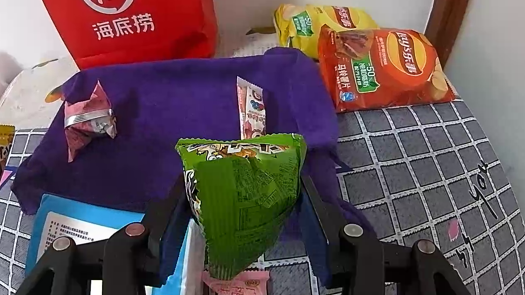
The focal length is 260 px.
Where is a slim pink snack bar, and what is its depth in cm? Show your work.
Location: (249, 107)
Edge pixels: (238, 108), (265, 106)
Size in the image = sqrt((265 - 238)**2 + (108 - 106)**2) = 27 px
True size ~ 2.9 cm
Distance = focal length * true size / size in the image = 260 * 2.9 / 27 = 27.9 cm
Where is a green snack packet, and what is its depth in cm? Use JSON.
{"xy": [243, 194], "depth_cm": 8.8}
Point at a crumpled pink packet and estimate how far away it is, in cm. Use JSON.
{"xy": [91, 119], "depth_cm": 25.6}
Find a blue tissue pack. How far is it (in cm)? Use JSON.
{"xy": [74, 227], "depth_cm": 15.6}
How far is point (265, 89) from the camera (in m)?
0.31
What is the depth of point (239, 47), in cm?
39.9
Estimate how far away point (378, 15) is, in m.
0.43
